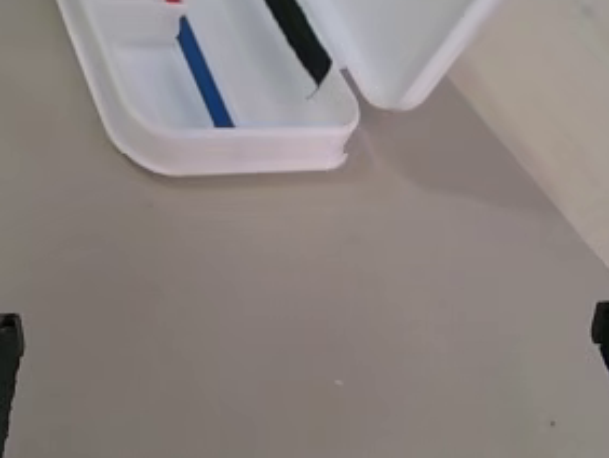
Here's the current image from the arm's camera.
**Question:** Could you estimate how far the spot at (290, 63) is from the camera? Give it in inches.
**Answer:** ~13.5 inches.

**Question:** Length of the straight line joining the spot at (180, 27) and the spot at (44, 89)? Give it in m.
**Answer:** ~0.062 meters.

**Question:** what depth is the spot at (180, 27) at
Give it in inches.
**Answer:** ~12.6 inches.

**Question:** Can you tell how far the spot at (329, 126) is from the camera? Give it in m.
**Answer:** ~0.297 meters.

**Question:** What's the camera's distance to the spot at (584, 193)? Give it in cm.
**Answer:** ~39.3 centimeters.

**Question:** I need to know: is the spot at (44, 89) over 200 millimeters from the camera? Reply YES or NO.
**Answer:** YES.

